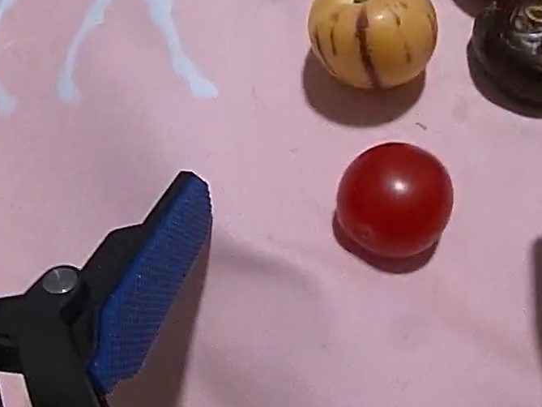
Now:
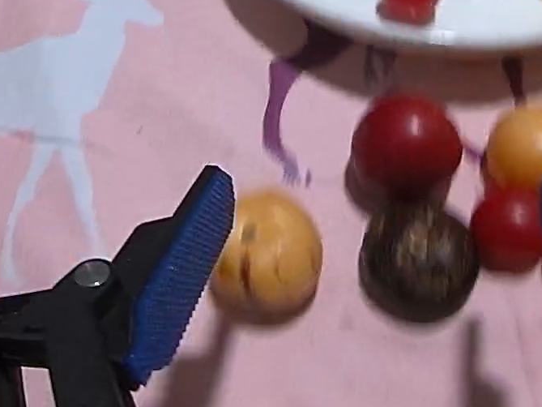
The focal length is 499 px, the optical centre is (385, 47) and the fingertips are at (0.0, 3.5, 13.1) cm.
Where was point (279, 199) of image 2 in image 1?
out of view
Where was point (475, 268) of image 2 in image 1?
out of view
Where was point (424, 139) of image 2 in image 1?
out of view
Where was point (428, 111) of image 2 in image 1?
out of view
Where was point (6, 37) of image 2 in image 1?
out of view
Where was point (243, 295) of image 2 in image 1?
[359, 65]
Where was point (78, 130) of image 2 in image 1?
out of view
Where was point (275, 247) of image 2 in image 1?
[394, 5]
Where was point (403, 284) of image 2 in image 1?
[523, 56]
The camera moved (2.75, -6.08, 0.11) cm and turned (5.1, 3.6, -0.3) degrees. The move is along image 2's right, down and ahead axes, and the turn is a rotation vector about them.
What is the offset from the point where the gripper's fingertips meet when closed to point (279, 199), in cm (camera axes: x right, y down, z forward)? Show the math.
Match in image 1: out of view, so can't triangulate
Depth ~ 15.8 cm
Right of the camera ~ -3.6 cm
Down from the camera ~ 5.0 cm
Offset = (right, down, depth) - fingertips = (-3.6, 5.0, 15.8) - (0.0, 3.5, 13.1) = (-3.6, 1.5, 2.7) cm
Between the fingers? no
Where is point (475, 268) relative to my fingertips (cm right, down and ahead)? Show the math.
Match in image 1: out of view, so can't triangulate
Depth ~ 15.6 cm
Right of the camera ~ 3.1 cm
Down from the camera ~ 7.5 cm
Offset = (right, down, depth) - fingertips = (3.1, 7.5, 15.6) - (0.0, 3.5, 13.1) = (3.1, 4.0, 2.5) cm
Between the fingers? no
